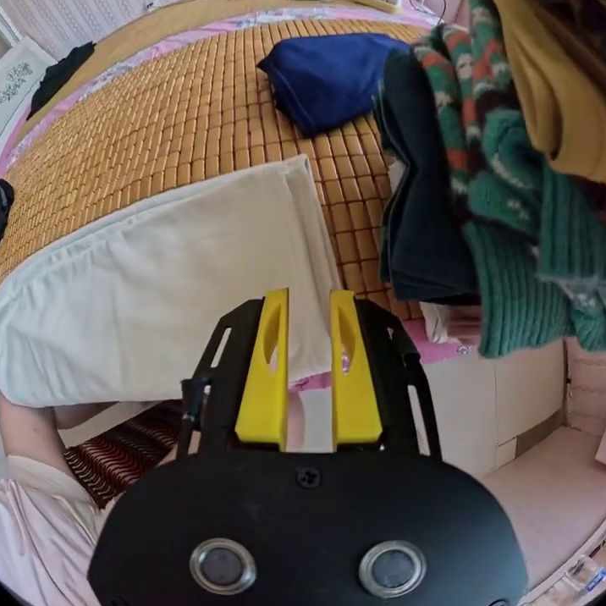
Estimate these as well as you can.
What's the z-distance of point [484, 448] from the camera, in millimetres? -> about 595 millimetres
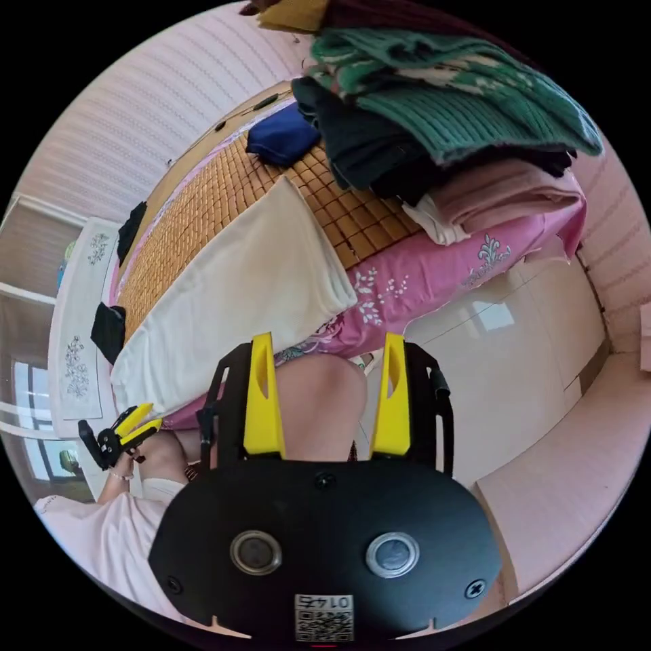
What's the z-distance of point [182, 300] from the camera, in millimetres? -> about 304 millimetres
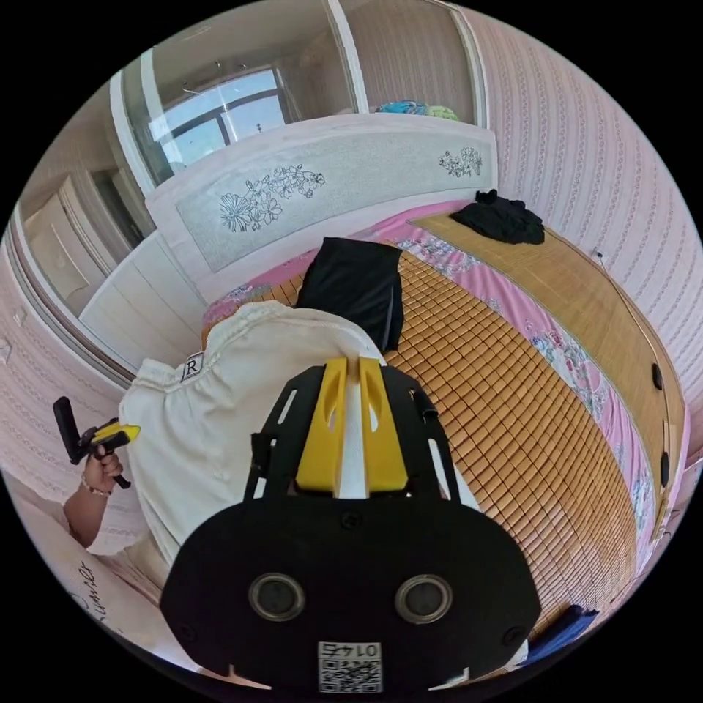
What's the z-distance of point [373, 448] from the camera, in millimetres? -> about 68 millimetres
